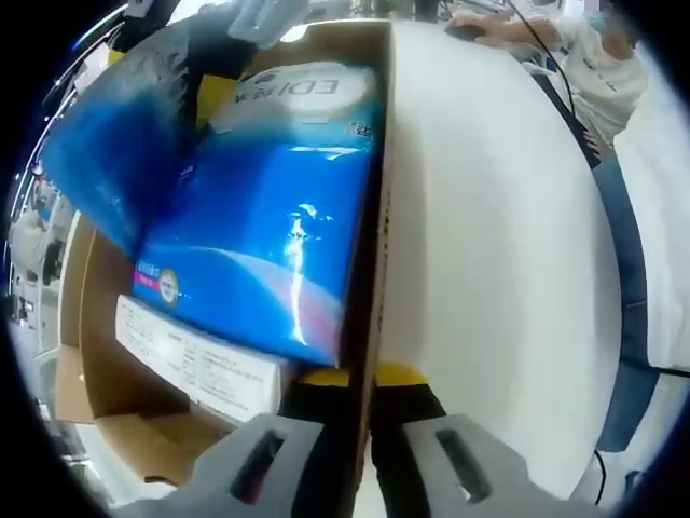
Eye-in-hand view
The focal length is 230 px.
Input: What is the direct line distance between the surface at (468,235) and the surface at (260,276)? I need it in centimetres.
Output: 12.6 centimetres
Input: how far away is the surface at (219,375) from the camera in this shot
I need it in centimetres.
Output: 6.4 centimetres
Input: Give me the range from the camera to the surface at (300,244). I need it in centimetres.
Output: 8.0 centimetres
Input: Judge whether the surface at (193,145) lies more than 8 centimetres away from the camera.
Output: yes
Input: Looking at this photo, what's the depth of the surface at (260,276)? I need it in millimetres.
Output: 78 millimetres
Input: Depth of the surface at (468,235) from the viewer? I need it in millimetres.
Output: 137 millimetres
